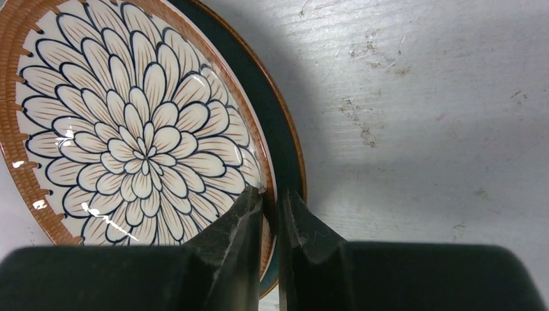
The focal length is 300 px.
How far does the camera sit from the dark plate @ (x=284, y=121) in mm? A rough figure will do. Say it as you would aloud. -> one hundred forty-three millimetres
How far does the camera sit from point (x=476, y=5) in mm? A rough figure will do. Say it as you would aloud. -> one hundred twenty-three millimetres
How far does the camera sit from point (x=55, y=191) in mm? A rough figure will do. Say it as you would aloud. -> two hundred twenty-two millimetres
